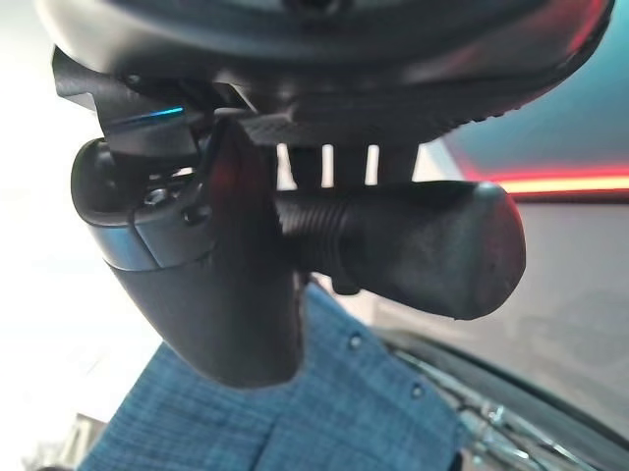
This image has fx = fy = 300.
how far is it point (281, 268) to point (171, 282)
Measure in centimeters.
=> 2.8 centimeters
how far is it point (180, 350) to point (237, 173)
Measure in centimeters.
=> 4.8 centimeters
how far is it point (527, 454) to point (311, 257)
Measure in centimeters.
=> 37.4 centimeters
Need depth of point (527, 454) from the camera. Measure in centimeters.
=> 30.6 centimeters
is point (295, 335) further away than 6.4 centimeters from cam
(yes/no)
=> yes
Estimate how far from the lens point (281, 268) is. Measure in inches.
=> 3.2 inches
